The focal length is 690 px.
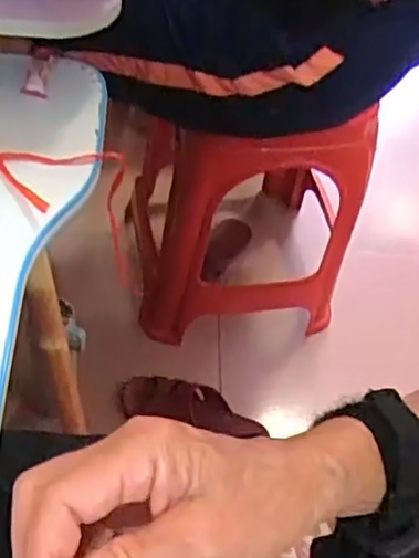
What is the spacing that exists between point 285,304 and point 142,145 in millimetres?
362

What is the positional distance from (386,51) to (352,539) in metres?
0.622

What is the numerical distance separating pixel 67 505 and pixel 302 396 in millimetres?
1127

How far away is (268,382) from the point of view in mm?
1308

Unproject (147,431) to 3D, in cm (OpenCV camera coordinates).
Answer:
(-2.5, 6.2, 27.6)

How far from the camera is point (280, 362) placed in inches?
50.80

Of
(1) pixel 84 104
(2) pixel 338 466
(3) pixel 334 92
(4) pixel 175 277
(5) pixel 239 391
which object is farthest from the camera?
(5) pixel 239 391

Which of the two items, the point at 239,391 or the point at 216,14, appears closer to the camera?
the point at 216,14

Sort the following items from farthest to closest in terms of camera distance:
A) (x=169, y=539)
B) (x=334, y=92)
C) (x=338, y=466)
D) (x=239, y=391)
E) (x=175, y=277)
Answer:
(x=239, y=391) > (x=175, y=277) > (x=334, y=92) > (x=338, y=466) > (x=169, y=539)

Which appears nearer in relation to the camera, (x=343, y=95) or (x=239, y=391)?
(x=343, y=95)

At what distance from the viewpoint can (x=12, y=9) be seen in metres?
0.487

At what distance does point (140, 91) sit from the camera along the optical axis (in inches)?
34.80

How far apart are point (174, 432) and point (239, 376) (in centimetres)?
99.2

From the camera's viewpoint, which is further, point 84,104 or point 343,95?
point 343,95

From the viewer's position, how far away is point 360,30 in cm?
78.1

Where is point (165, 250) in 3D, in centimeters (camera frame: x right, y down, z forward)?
(-7.4, -4.6, 113.7)

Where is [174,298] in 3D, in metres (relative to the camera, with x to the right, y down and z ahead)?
(-0.059, 0.034, 1.141)

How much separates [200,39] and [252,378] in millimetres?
671

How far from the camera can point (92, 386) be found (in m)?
1.181

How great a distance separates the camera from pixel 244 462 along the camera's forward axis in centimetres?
27.9

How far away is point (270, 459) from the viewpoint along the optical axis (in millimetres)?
288

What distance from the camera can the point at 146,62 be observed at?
839 mm

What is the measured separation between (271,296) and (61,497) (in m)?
0.884
